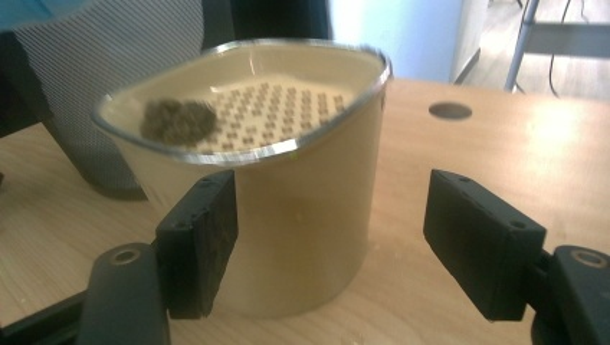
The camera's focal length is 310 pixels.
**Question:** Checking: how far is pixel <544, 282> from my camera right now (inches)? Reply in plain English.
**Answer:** The depth is 2.5 inches.

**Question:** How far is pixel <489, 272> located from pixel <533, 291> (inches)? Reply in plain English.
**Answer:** Close to 0.3 inches.

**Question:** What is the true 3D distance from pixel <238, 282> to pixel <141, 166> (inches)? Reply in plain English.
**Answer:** They're about 3.2 inches apart.

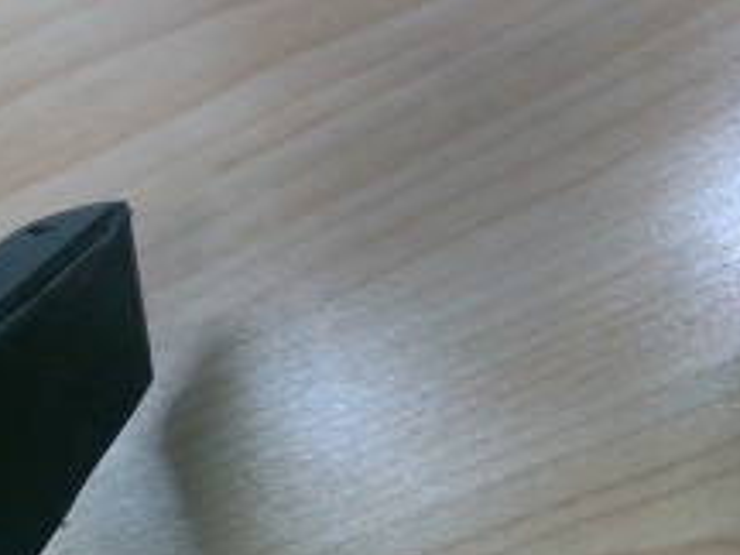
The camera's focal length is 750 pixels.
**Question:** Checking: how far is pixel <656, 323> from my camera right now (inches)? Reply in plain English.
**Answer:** The depth is 4.2 inches.

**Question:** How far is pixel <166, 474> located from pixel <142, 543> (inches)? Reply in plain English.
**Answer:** Close to 0.4 inches.

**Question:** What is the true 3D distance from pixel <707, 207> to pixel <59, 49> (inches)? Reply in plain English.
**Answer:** They're about 4.7 inches apart.

